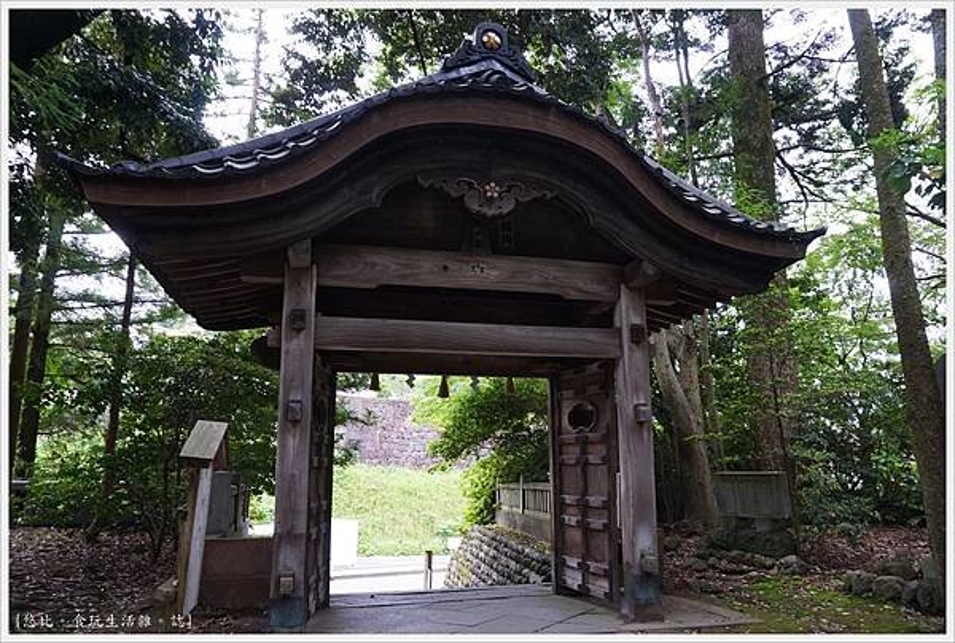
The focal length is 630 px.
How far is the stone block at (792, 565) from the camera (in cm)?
729.3
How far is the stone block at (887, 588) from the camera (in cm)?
582.0
